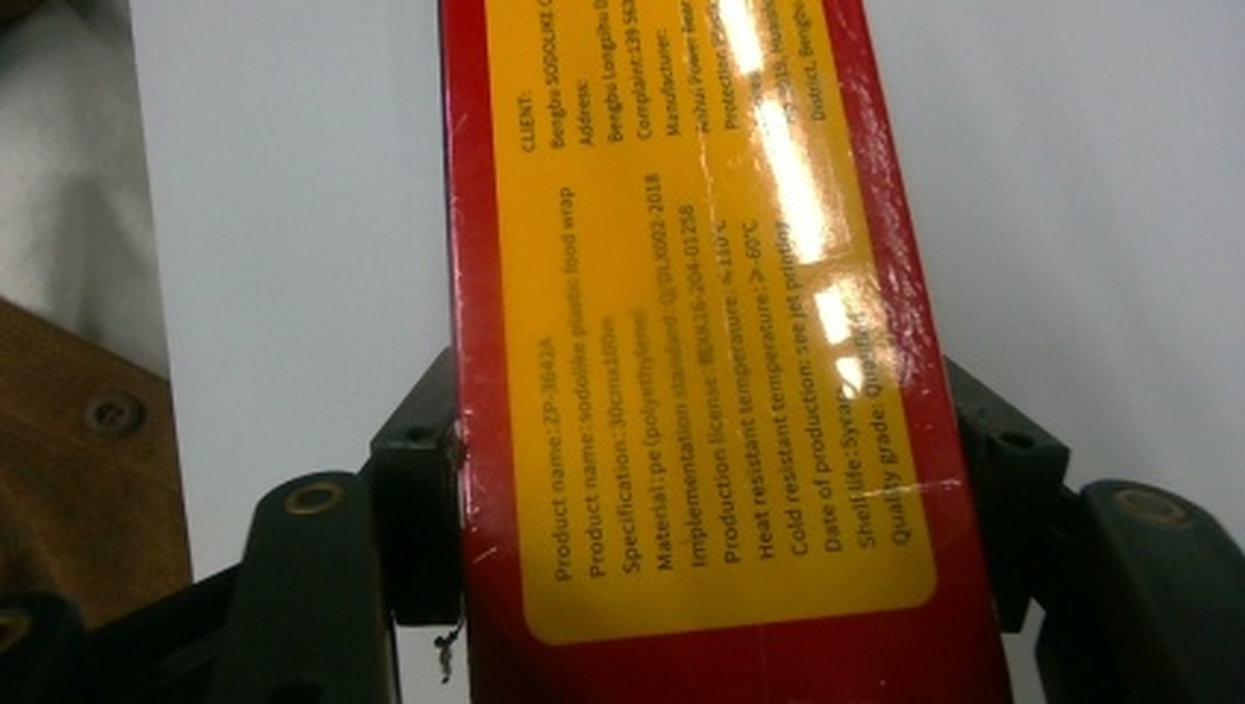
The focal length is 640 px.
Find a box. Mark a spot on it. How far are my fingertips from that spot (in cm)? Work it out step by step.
Where the fingertips would meet: pixel (671, 400), depth ≈ 11.2 cm
Box: pixel (723, 550), depth ≈ 6.6 cm
Ahead = object depth - fingertip depth = 6.6 - 11.2 = -4.6 cm
Right of the fingertips ≈ 0.2 cm
Down from the fingertips ≈ 1.2 cm
Distance = √(ahead² + right² + down²) = √((-4.6)² + 0.2² + 1.2²) = 4.8 cm
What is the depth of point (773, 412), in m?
0.067
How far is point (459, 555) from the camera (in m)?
0.074
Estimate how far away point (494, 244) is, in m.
0.073
